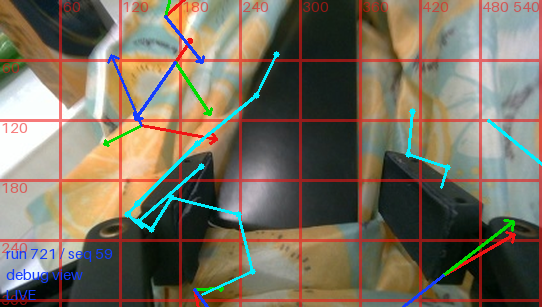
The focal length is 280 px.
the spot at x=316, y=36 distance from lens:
13.5 centimeters
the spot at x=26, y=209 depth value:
13.6 centimeters
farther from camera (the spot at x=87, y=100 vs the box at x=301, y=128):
the spot at x=87, y=100
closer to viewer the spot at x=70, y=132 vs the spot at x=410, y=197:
the spot at x=410, y=197
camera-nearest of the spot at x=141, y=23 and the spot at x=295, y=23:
the spot at x=295, y=23
